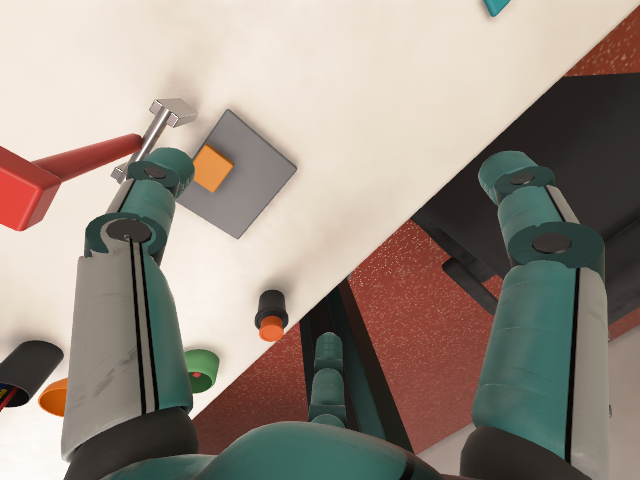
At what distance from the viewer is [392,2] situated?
1.193ft

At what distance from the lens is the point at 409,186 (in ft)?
1.669

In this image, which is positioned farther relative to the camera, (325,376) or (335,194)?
(335,194)

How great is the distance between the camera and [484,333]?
209.2cm

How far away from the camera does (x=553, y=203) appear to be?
0.076 metres

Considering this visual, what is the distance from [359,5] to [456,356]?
2.525m

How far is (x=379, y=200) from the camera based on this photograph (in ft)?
1.687

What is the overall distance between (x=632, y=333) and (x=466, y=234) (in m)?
3.273

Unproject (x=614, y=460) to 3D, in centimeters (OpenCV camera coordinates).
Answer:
(240.2, 179.8, 209.1)

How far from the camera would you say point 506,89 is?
0.445 meters

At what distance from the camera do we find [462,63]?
415 millimetres

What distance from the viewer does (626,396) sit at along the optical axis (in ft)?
7.280

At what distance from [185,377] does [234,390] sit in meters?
2.316

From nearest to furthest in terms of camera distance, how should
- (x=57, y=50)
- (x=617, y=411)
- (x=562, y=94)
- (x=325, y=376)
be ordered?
(x=325, y=376)
(x=57, y=50)
(x=562, y=94)
(x=617, y=411)

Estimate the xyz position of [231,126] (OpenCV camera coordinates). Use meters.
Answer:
(-0.136, -0.175, 0.395)

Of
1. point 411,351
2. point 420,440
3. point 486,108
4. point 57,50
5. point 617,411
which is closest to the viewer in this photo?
point 57,50

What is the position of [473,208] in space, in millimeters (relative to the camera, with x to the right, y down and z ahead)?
(358, -73, 598)

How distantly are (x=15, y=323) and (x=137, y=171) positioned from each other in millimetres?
741

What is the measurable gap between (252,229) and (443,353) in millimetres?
2236

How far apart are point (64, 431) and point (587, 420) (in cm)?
8.6

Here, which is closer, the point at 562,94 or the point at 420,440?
the point at 562,94

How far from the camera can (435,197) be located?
28.12 inches
